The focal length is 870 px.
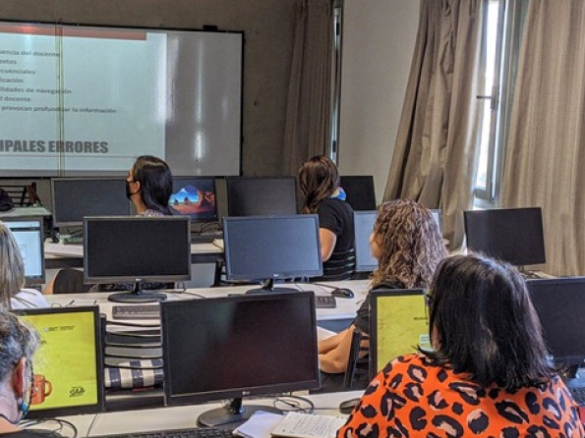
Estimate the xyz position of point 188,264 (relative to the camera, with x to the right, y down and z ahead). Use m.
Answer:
(-0.48, 0.21, 4.01)

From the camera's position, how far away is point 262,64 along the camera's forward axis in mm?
8490

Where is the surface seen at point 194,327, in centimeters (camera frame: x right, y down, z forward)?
(-29, 32, 255)

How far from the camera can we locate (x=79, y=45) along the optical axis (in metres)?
7.73

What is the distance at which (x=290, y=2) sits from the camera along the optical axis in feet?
27.8

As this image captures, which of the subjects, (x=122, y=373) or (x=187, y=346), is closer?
(x=187, y=346)

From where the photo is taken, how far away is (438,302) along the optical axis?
6.22ft

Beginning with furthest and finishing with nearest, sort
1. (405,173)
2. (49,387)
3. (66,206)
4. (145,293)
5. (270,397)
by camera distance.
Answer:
(405,173), (66,206), (145,293), (270,397), (49,387)

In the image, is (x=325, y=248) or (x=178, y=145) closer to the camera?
(x=325, y=248)

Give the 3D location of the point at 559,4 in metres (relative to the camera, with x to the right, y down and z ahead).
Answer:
(1.44, -1.16, 4.71)

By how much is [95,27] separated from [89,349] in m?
5.77

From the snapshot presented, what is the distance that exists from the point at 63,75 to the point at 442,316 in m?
6.47

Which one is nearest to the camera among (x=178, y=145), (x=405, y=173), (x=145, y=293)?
(x=145, y=293)

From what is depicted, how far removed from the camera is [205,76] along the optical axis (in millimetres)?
8222

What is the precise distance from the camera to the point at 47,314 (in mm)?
2439

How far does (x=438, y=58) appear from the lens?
5780 millimetres

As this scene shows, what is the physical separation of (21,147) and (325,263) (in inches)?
158

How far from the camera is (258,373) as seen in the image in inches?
103

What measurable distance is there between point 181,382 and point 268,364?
27cm

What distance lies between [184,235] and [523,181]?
2121 millimetres

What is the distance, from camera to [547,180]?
15.9 ft

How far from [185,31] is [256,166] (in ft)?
4.86

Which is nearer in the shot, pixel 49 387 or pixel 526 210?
pixel 49 387
